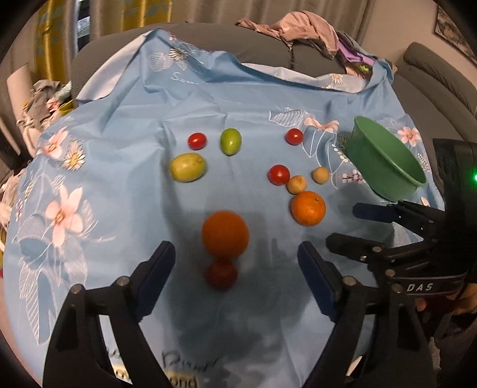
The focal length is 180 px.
Prompt: Which way in the image, up or down, should the robot move the green fruit seen at [231, 138] to put it at the blue floral cloth seen at [100, 198]?
A. down B. up
Response: A. down

Prompt: Express, in the camera's frame, the shift needed to bring the green fruit seen at [231, 138] to the location of the green bowl seen at [385, 162]: left/right, up/down, forward/back.
A. 0.240 m to the left, 0.028 m down and 0.030 m back B. 0.240 m to the right, 0.028 m down and 0.030 m back C. 0.240 m to the left, 0.028 m up and 0.030 m back D. 0.240 m to the right, 0.028 m up and 0.030 m back
Response: B. 0.240 m to the right, 0.028 m down and 0.030 m back

Prompt: To place the small red cherry tomato seen at [197, 140] at the green bowl seen at [385, 162], which direction across the image would it travel, left or right?
A. left B. right
Response: B. right

Prompt: With the blue floral cloth seen at [100, 198] as the goal, is the required motion of the small red cherry tomato seen at [197, 140] to the left or to the right in the image?
A. right B. left
Response: B. left

Prompt: Does the green fruit seen at [231, 138] have a width below 0.05 m?
A. No B. Yes
Response: B. Yes

